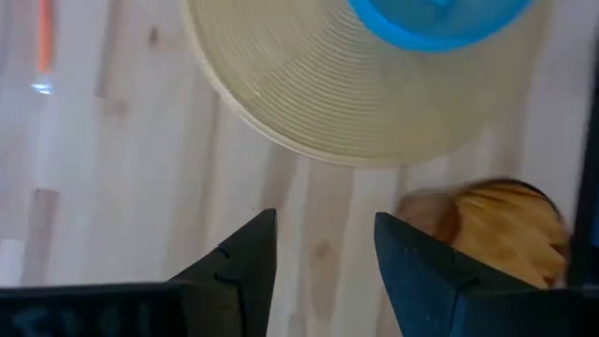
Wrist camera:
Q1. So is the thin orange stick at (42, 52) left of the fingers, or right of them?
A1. Left.

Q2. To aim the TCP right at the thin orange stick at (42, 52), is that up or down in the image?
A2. Up.

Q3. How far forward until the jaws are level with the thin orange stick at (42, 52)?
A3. 212 millimetres.

